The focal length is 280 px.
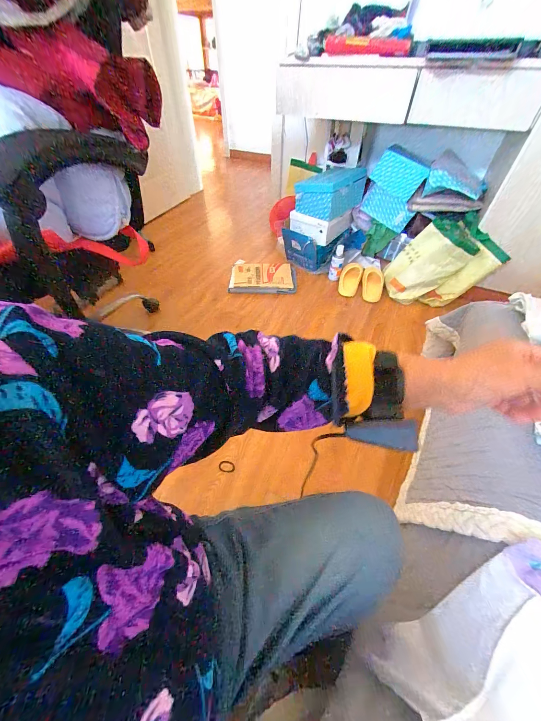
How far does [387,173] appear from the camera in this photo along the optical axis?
127.0 cm

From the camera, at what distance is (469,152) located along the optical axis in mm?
1116

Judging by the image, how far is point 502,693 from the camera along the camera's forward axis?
0.291 m

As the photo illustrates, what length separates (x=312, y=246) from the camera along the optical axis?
1443 mm

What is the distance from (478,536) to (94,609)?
0.495 meters

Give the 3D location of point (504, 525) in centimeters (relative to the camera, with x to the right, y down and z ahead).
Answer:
(32.2, 22.7, 37.8)

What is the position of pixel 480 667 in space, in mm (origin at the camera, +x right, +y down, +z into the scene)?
(239, 350, 313)

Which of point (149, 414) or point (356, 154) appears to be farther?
point (356, 154)

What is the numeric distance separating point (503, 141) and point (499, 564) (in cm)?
141.2

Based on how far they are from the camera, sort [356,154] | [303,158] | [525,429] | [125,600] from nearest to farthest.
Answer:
[125,600] < [525,429] < [356,154] < [303,158]

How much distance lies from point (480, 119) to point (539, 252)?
1.929ft

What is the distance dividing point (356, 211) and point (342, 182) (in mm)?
159

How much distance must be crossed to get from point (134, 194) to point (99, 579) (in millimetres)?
874

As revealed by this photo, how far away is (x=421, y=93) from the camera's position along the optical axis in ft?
3.282

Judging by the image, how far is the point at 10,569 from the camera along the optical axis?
0.411 feet

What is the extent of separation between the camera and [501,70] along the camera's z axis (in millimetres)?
889

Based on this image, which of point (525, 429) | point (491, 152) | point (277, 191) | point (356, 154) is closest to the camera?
point (525, 429)

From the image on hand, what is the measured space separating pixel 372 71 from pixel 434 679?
1.622 metres

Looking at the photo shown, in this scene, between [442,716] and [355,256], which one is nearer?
[442,716]

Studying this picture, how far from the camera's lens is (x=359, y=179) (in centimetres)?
128.2

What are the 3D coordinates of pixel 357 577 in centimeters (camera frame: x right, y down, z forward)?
(9.5, 23.8, 30.2)

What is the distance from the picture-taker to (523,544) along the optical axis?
0.343 metres
